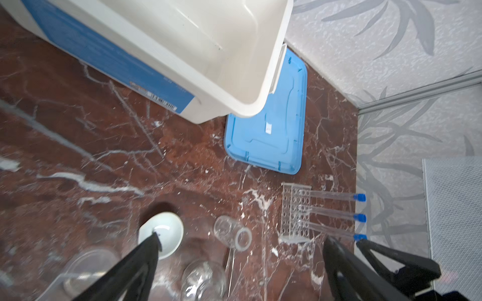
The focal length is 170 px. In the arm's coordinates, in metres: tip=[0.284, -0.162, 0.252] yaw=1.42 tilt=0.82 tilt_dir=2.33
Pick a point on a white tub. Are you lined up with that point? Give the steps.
White tub: pixel (211, 44)
Spot straight below the gripper: (161, 200)
Gap right in the image: about 0.080 m
Gap up in the image: about 0.308 m
Image right, in the arm's axes = (cos(yaw), sin(yaw)) = (cos(1.42), sin(1.42)) = (0.150, 0.989)
Image up, in the arm's axes = (-sin(yaw), cos(yaw)) = (-0.989, 0.150)
Move = gap right * image right + gap up * image up = 0.080 * (0.150, 0.989) + 0.308 * (-0.989, 0.150) = (-0.293, 0.125) m
Goal = tip + move = (0.284, -0.162) + (-0.293, 0.125) = (-0.009, -0.037) m
Length of the move = sqrt((-0.293)^2 + 0.125^2) = 0.319 m
Lined up (within 0.02 m)? 0.319 >= 0.02, so no
